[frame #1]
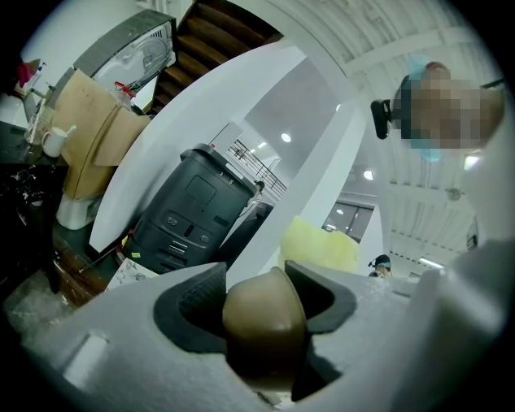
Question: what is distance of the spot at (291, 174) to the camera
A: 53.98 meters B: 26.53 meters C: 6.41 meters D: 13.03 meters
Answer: C

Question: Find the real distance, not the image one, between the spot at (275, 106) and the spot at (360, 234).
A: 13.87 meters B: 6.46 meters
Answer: B

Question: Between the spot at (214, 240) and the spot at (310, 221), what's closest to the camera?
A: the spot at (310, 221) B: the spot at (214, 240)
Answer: A

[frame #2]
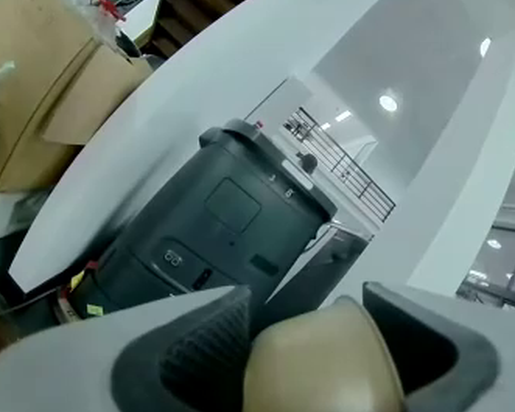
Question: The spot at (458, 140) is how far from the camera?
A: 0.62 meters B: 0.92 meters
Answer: A

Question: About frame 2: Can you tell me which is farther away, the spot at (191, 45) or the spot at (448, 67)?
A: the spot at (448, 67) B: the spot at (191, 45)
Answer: A

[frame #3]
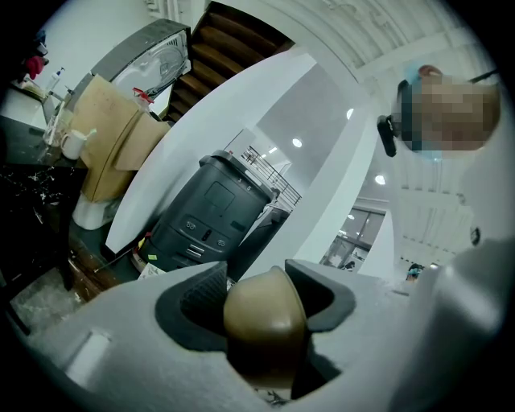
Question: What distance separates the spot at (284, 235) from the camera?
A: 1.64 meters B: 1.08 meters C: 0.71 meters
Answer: C

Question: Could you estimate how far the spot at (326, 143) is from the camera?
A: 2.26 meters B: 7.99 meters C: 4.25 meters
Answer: C

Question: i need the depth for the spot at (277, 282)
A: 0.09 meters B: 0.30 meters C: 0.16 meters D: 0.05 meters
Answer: A

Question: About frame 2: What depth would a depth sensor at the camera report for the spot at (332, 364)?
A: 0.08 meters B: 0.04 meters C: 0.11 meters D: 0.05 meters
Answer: A

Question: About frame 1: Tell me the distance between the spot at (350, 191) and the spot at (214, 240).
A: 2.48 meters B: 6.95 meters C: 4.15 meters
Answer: B

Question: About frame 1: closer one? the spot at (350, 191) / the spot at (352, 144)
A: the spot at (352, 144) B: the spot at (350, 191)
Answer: A

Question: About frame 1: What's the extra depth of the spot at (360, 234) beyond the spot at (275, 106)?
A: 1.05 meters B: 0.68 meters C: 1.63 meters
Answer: B

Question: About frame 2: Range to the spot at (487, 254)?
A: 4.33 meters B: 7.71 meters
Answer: A

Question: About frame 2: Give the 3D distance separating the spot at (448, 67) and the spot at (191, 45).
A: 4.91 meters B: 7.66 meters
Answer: A

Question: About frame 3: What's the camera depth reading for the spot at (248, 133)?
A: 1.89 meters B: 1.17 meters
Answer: A

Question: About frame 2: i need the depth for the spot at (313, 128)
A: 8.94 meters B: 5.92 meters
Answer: B

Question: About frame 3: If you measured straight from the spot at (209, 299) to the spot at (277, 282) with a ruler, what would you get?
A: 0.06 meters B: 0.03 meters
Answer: A

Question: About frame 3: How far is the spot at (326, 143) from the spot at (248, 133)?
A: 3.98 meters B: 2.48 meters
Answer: A

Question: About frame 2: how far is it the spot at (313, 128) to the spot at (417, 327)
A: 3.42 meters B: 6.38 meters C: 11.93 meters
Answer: B

